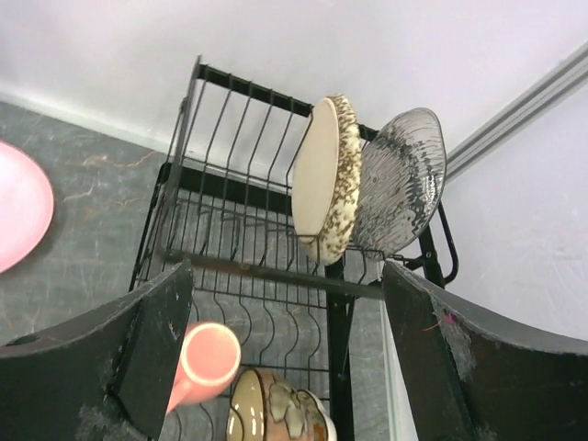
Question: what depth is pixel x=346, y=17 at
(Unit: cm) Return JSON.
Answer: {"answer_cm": 42.4}

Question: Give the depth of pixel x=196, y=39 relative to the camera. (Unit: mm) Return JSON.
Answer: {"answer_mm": 451}

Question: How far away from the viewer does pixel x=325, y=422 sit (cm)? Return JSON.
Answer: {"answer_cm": 39.6}

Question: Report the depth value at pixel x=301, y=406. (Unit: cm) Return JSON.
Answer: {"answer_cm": 36.0}

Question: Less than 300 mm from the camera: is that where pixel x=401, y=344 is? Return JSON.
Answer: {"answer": true}

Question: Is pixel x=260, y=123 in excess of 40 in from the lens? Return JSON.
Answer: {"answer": false}

